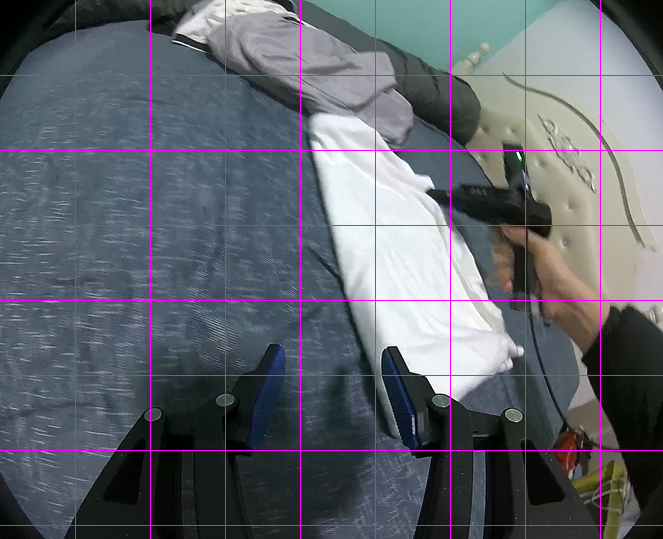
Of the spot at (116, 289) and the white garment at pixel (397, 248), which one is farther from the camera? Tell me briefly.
The more distant is the white garment at pixel (397, 248).
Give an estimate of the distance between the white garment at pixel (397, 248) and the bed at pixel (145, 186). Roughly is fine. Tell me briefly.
224 mm or so.
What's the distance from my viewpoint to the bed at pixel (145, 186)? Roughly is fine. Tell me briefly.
Its depth is about 129 mm.
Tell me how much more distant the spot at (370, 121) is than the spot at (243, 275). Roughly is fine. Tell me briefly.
The spot at (370, 121) sits 227 mm further back.
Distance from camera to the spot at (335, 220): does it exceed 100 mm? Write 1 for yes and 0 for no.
1
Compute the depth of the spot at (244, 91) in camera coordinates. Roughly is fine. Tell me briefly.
About 258 mm from the camera.
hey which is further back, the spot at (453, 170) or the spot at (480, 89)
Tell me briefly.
Farther: the spot at (480, 89)
